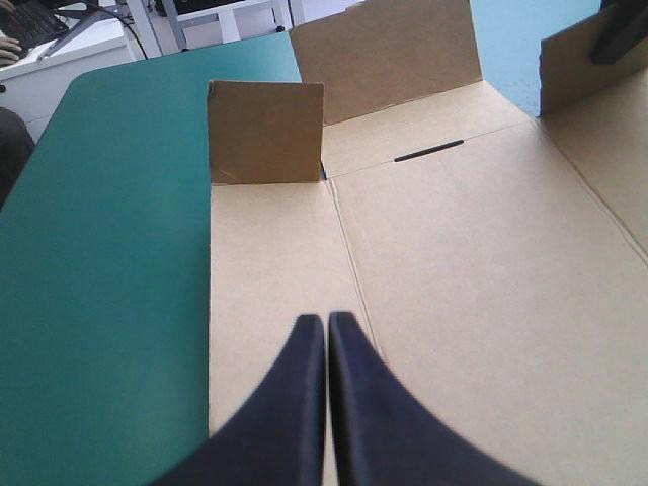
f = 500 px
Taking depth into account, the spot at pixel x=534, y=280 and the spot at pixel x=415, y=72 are 24.5 centimetres apart.
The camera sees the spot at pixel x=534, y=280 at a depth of 33.4 centimetres.
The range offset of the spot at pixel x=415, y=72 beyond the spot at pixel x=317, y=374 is 40.0 centimetres.
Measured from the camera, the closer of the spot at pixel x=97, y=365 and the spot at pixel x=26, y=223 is the spot at pixel x=97, y=365.
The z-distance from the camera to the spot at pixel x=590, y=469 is 24.6 centimetres.
